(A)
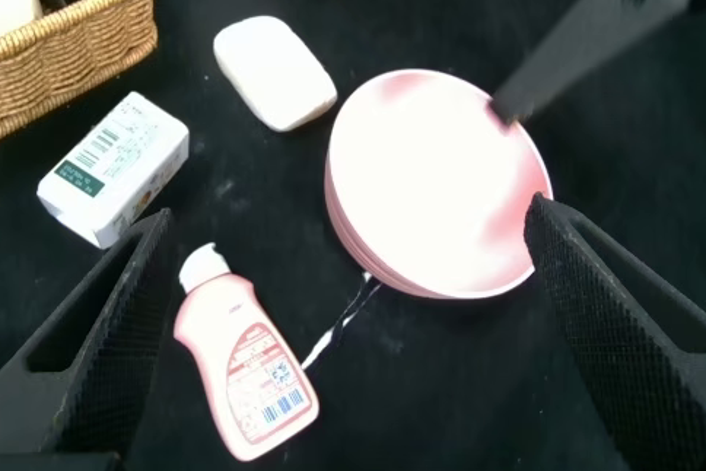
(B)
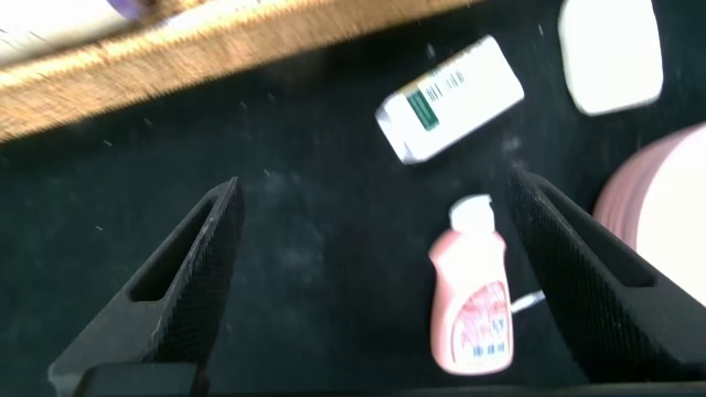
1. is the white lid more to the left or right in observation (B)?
right
